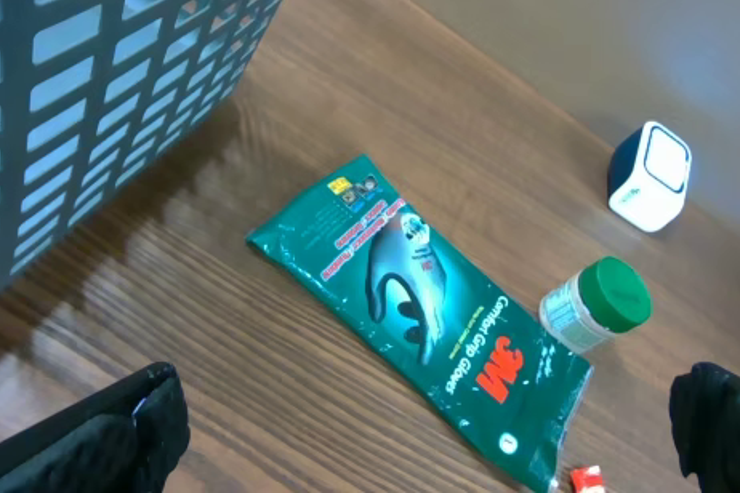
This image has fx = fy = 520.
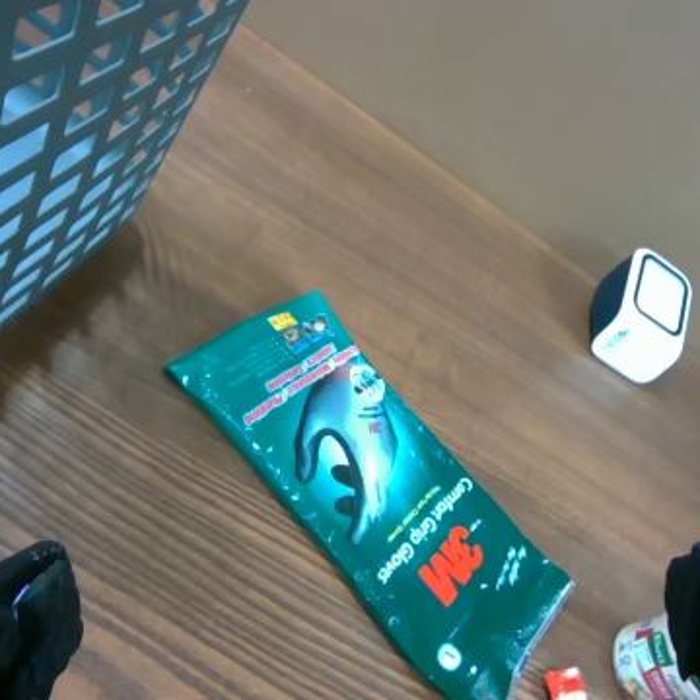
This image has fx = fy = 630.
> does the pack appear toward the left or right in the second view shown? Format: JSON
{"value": "right"}
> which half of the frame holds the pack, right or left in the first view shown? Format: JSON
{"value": "right"}
